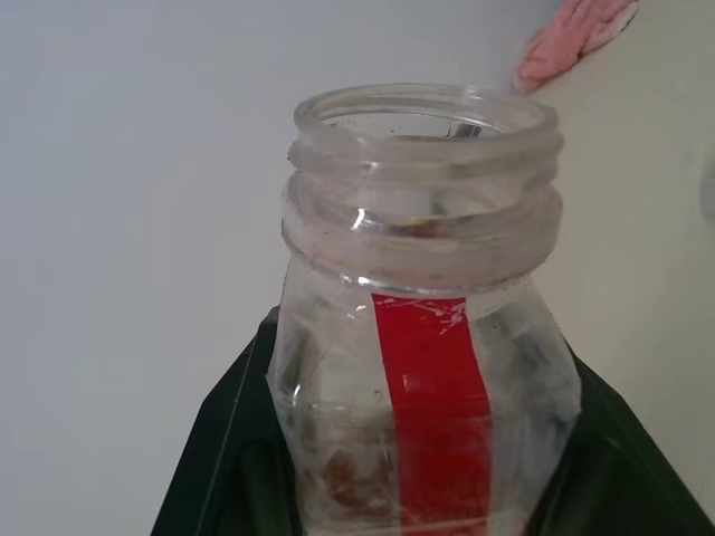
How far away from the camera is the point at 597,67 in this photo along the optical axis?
0.522 m

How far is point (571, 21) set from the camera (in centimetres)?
55.5

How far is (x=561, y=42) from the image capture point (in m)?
0.566

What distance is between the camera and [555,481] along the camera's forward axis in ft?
0.216

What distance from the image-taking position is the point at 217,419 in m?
0.064

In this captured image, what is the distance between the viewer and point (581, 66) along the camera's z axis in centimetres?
55.9

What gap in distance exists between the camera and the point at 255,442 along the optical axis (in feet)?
0.194

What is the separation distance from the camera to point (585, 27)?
54.5 cm

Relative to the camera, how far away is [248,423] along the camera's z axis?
0.062 meters

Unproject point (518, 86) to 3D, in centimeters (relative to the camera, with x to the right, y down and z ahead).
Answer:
(24.0, -27.4, 64.1)

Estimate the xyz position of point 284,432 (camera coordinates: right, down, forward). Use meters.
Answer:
(-0.010, 0.023, 0.063)

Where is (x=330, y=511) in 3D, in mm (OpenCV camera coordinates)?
(-4, 36, 65)
